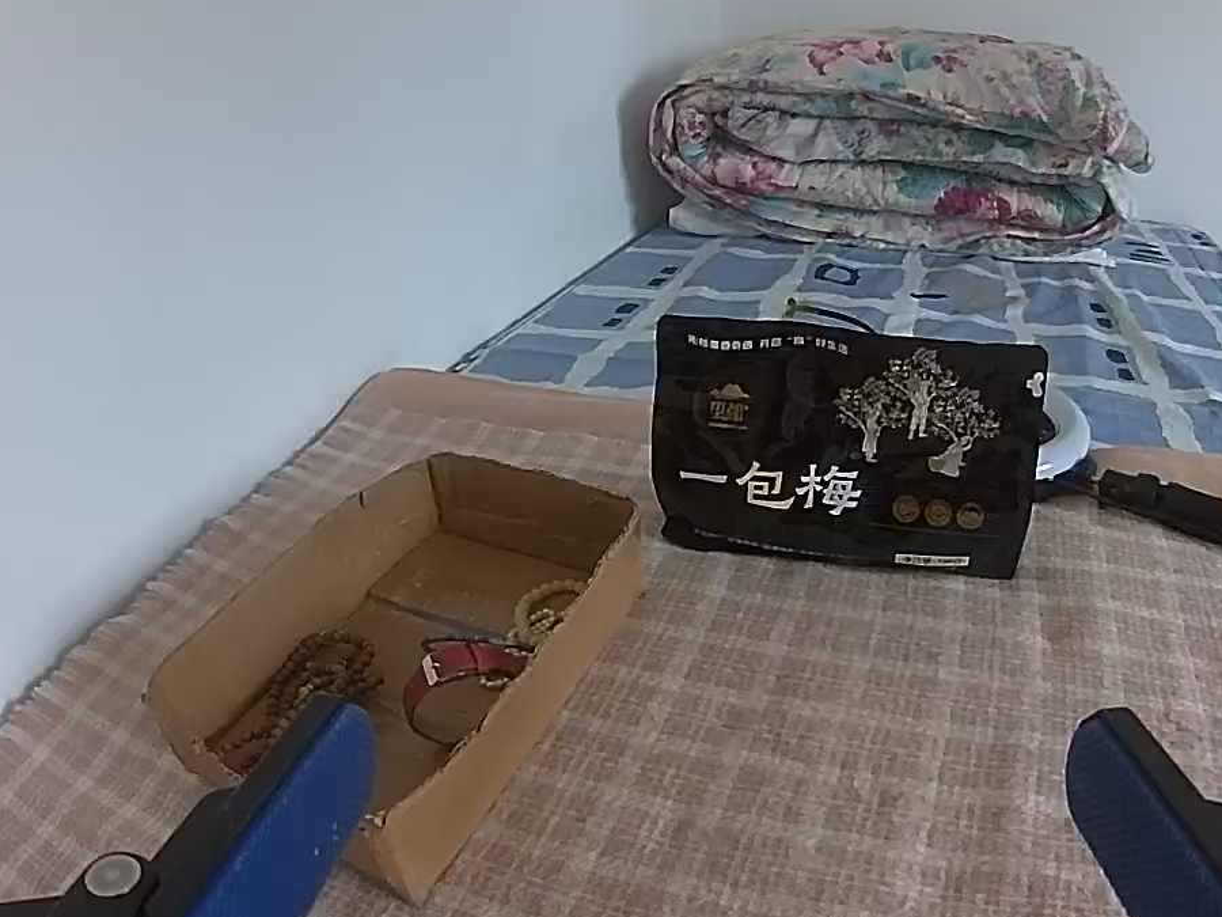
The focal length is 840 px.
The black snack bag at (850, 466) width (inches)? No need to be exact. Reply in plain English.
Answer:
Side to side, the width of the black snack bag at (850, 466) is about 6in.
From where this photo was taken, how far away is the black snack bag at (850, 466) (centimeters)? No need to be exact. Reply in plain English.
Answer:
The depth of the black snack bag at (850, 466) is 51cm.
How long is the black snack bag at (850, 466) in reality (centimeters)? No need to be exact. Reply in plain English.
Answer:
A ruler laid along the black snack bag at (850, 466) would read about 24cm.
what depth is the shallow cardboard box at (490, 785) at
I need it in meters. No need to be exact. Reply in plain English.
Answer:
The z-distance from the camera to the shallow cardboard box at (490, 785) is 0.36m.
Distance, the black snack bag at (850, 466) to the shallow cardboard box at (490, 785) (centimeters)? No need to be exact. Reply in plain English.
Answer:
Going straight from the black snack bag at (850, 466) to the shallow cardboard box at (490, 785) covers 28cm.
